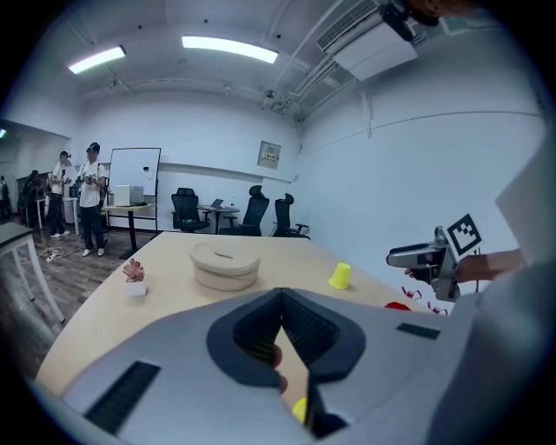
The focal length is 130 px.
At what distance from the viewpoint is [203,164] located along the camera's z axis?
86.66 inches

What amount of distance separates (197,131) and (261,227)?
7.897ft

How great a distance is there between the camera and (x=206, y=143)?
2.112m

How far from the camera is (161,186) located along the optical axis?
2.023 meters

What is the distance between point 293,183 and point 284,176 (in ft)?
0.874

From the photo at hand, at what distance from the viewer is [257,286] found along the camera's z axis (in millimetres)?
373

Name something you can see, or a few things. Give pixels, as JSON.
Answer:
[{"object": "whiteboard", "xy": [135, 169]}]

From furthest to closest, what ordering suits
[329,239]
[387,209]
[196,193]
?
[196,193], [329,239], [387,209]

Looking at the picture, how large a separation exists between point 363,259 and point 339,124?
2.048 metres

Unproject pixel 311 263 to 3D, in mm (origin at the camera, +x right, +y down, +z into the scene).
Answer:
(156, 187, 590)

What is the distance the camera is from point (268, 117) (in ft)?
7.840

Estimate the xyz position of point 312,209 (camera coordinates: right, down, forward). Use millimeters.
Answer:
(619, -255, 2320)

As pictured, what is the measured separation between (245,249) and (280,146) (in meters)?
2.862

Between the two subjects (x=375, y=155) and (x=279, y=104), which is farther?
(x=279, y=104)

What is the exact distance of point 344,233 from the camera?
1666 mm

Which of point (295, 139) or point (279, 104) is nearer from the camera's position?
point (279, 104)

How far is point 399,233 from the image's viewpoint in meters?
1.016

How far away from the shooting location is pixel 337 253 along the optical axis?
174.5 cm
